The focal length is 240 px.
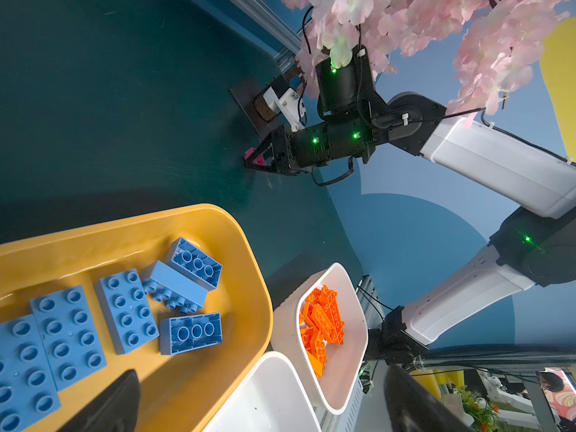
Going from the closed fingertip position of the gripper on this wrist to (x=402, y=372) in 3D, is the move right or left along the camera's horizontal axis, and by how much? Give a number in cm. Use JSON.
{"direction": "right", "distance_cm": 5.1}

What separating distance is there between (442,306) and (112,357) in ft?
1.569

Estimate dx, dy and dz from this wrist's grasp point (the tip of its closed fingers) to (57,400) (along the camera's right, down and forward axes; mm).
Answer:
(-143, 56, 48)

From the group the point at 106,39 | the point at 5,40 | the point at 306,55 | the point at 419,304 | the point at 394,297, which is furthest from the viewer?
the point at 394,297

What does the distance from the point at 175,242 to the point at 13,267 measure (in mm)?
135

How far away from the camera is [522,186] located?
0.329 m

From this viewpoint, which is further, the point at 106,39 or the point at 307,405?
the point at 106,39

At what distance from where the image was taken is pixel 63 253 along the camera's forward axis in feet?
0.507

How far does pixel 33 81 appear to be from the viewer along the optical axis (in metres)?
0.212

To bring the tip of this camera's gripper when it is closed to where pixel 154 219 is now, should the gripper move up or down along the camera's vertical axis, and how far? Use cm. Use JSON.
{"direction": "up", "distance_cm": 5.6}

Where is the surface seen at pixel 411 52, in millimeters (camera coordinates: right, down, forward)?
(199, -250, 453)

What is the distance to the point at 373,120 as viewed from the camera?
1.131ft

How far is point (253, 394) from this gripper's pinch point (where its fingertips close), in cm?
25.5

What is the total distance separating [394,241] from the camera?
79.1cm

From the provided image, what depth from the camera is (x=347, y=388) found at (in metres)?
0.367

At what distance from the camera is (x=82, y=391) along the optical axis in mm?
161

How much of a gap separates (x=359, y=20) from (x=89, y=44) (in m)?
0.318

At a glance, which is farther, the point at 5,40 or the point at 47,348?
the point at 5,40

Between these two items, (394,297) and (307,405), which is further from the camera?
(394,297)

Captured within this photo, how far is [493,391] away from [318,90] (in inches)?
52.34

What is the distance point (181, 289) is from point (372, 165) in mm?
674

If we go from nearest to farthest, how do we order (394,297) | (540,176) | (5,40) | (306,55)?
1. (5,40)
2. (540,176)
3. (306,55)
4. (394,297)

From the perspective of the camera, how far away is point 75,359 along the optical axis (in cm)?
15.1

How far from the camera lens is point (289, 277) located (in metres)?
0.449

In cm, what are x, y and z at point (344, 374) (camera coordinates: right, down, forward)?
(9.3, 24.9, 40.2)

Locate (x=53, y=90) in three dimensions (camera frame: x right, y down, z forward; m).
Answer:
(-0.229, -0.115, 0.224)

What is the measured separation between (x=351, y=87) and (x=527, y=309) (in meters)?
0.742
